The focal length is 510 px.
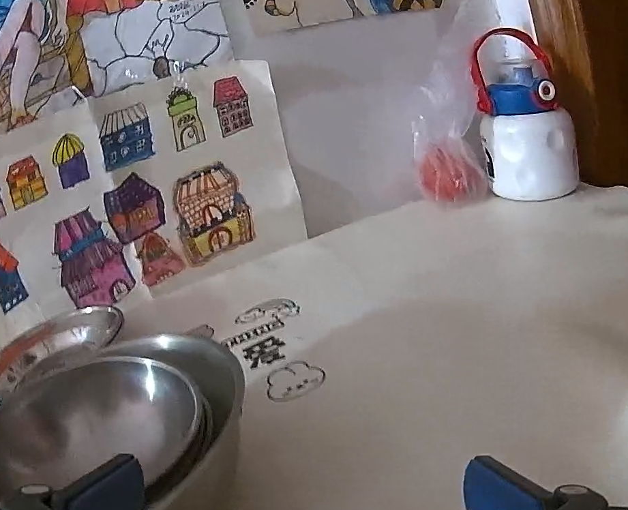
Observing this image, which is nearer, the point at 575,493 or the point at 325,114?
the point at 575,493

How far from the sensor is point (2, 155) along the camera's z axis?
0.448 m

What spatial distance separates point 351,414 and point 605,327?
0.595ft

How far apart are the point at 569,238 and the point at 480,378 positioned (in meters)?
0.218

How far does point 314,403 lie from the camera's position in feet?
1.005

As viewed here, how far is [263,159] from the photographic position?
55.6 centimetres

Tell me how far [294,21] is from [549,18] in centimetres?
30.7

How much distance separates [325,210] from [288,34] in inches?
8.31

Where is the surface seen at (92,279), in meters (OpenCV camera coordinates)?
(-0.241, 0.020, 0.515)

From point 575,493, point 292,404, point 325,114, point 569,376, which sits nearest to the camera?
point 575,493

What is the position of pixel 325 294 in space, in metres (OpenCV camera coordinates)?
(0.010, 0.035, 0.448)

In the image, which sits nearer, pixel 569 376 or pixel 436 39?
pixel 569 376

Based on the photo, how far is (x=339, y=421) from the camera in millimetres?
284

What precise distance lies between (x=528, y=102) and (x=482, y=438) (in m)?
0.393

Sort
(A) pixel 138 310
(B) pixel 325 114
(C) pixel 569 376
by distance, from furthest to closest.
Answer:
(B) pixel 325 114 > (A) pixel 138 310 > (C) pixel 569 376

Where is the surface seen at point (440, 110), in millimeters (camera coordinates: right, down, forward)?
(136, -160, 525)

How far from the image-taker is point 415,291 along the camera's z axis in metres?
0.410

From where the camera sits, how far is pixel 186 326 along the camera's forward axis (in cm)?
45.6

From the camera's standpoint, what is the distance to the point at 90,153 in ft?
1.579

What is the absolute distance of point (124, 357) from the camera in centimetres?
26.6

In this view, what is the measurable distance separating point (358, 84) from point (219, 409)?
0.454m

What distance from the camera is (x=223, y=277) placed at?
0.543 m

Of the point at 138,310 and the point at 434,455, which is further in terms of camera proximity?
the point at 138,310
